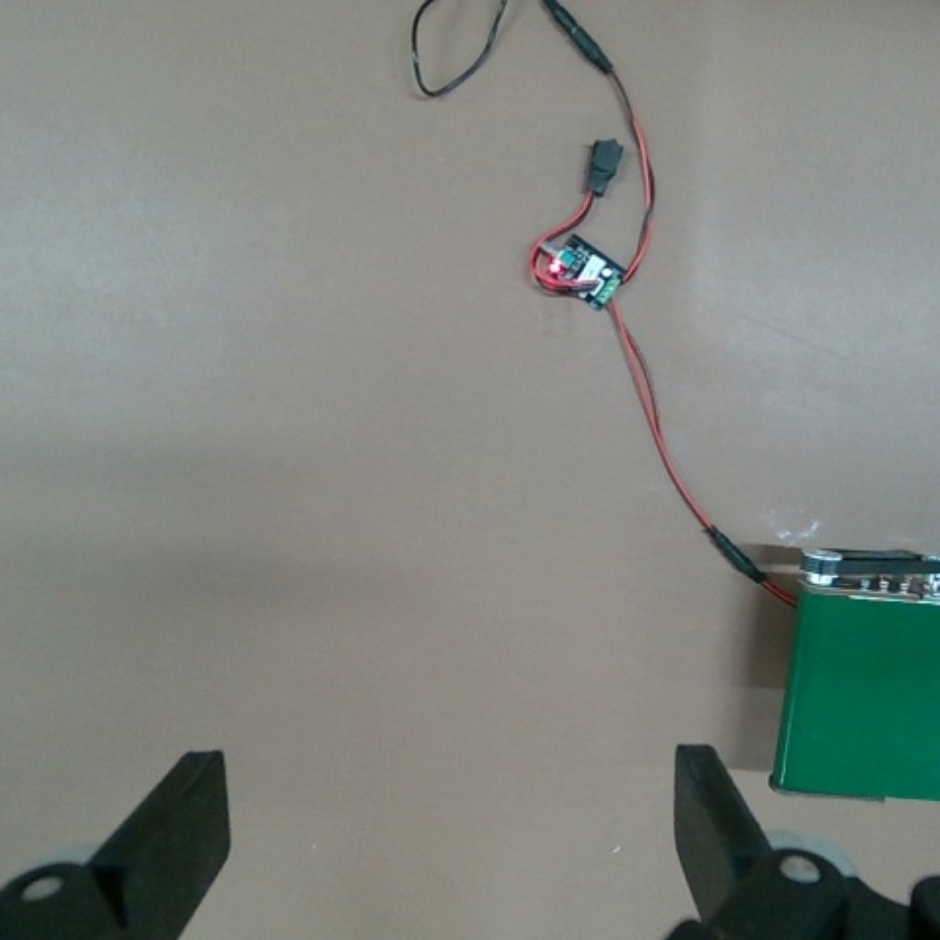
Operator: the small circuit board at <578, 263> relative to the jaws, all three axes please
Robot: 64 millimeters to the right, then 183 millimeters up, then 403 millimeters forward
